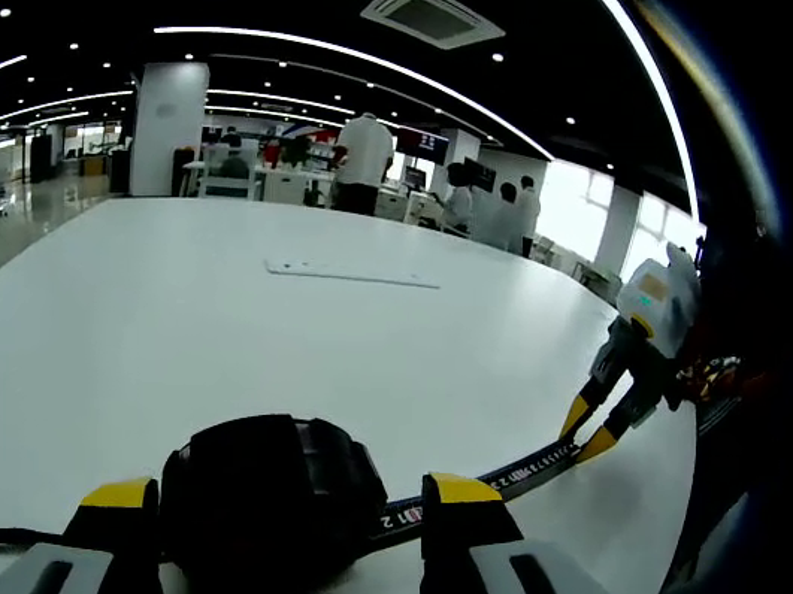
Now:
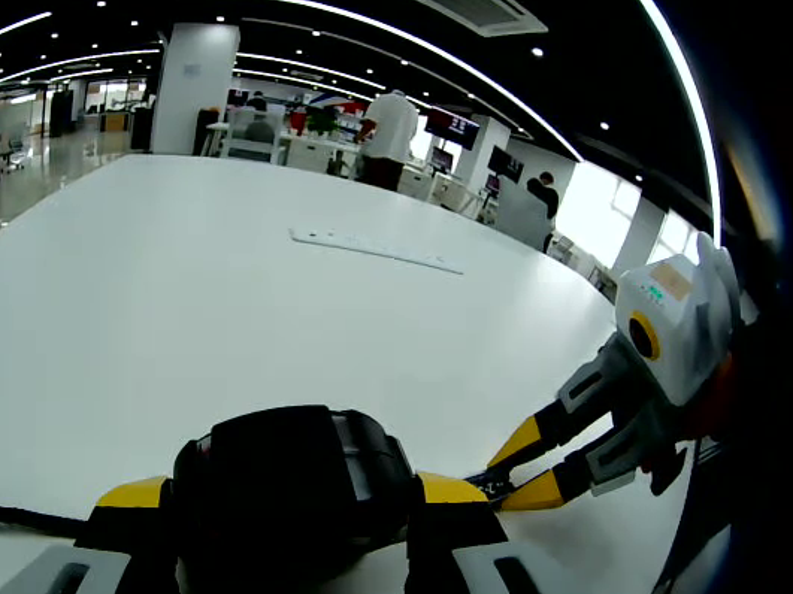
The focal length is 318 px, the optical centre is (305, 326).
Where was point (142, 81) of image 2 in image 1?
[117, 123]
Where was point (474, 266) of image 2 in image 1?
[454, 279]
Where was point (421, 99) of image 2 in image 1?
[390, 119]
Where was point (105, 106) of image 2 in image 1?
[83, 150]
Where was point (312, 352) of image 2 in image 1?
[299, 379]
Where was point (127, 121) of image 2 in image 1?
[105, 165]
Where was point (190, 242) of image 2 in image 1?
[173, 282]
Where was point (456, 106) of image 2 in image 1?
[424, 123]
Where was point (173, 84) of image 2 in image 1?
[148, 125]
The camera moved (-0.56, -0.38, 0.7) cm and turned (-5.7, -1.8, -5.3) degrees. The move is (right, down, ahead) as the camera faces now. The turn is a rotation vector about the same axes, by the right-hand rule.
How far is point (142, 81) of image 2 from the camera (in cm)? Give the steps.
In image 1: (117, 123)
Lens distortion: too large to triangulate
Estimated depth ≈ 397.9 cm
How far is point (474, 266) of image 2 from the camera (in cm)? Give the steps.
In image 1: (454, 279)
Lens distortion: too large to triangulate
Estimated depth ≈ 54.8 cm
